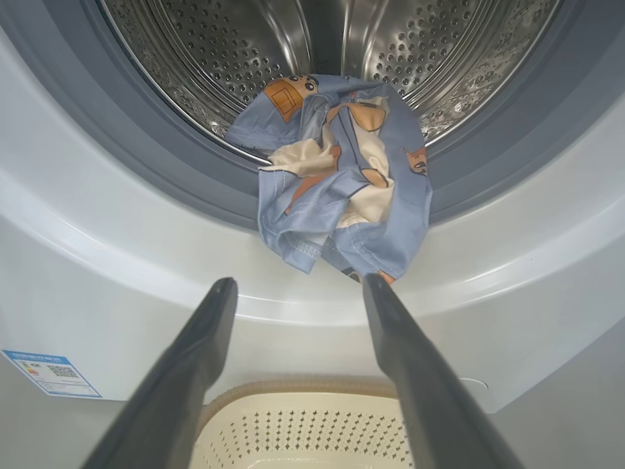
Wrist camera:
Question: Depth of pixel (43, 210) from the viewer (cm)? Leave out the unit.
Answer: 19

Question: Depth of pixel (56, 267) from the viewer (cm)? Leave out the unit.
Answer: 21

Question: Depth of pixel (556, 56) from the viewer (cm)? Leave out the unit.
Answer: 17

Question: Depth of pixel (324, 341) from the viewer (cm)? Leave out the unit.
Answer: 28

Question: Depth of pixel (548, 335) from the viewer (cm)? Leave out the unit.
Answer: 29

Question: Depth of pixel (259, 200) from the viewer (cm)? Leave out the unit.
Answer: 20

